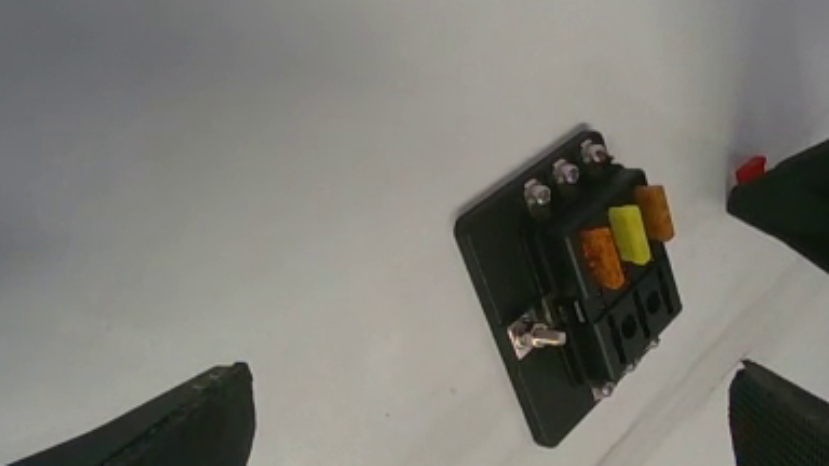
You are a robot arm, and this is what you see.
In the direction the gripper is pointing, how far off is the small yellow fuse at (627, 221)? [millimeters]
The axial distance from the jaws to the small yellow fuse at (627, 221) is 97 millimeters.

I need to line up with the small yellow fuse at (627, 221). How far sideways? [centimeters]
Seen from the wrist camera, the small yellow fuse at (627, 221) is offset from the fingertips by 4.8 centimeters right.

